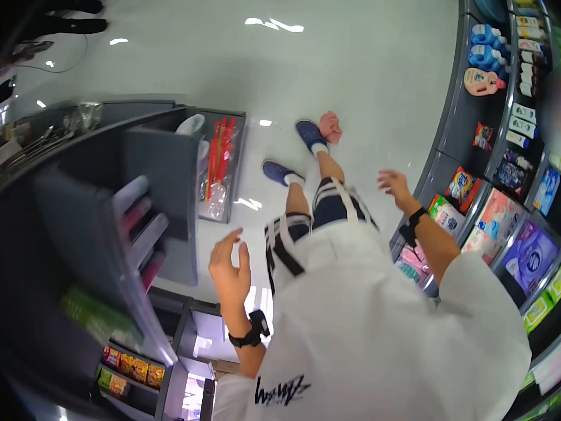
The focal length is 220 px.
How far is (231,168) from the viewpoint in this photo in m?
1.201

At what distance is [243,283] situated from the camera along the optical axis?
388 mm

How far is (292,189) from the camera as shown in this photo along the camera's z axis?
1.228 meters

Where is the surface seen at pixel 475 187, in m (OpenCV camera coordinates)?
(1.279, -0.162, 0.972)

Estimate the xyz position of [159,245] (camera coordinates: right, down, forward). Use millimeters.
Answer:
(-506, 141, 791)

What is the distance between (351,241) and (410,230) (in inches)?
7.08

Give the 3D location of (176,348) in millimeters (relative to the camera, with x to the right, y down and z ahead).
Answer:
(-1024, 1318, 1584)

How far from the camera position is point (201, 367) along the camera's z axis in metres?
1.487

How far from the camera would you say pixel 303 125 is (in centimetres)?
123.3

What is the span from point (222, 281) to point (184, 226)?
41.2cm

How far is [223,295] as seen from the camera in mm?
389

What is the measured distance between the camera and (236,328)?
379mm

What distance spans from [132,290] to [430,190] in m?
1.682

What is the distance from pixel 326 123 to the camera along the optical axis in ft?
3.957

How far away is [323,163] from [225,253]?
825 millimetres

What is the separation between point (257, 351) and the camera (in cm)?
37.5
